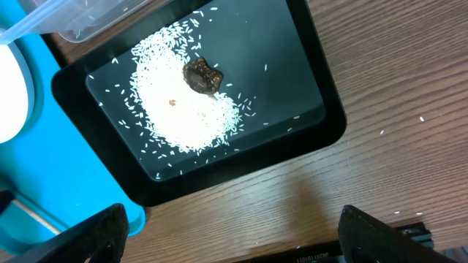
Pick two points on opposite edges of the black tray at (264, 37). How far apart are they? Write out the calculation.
True span: about 27.3 cm
Edge pixels: (81, 132), (321, 48)
Apparent span = sqrt((321 - 81)^2 + (132 - 48)^2) = 254 px
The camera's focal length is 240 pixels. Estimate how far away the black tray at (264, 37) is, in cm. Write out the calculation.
Depth = focal length * true span / apparent span = 240 * 27.3 / 254 = 25.8 cm
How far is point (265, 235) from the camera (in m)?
0.351
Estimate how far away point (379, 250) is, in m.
0.069
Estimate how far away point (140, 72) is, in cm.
27.3
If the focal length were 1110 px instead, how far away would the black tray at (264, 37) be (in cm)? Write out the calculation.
Depth = focal length * true span / apparent span = 1110 * 27.3 / 254 = 119.3 cm
